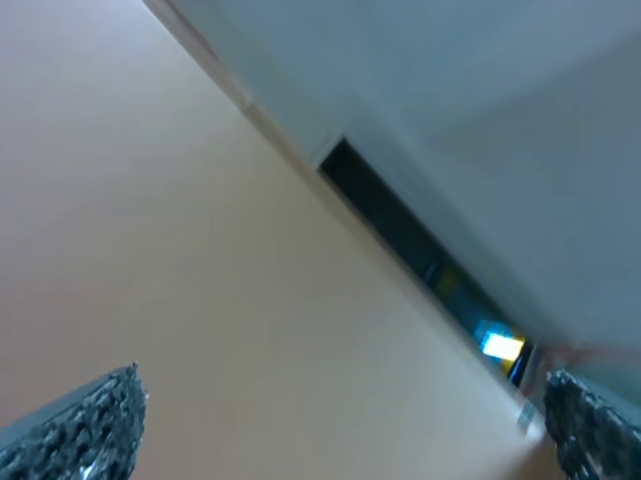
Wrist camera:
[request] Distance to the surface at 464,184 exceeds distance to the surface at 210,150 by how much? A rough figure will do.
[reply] It's 11 inches farther away.
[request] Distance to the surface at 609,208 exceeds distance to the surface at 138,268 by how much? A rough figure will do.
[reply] It's 6 inches farther away.
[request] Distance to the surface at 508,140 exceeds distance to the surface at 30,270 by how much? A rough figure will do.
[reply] It's 10 inches farther away.
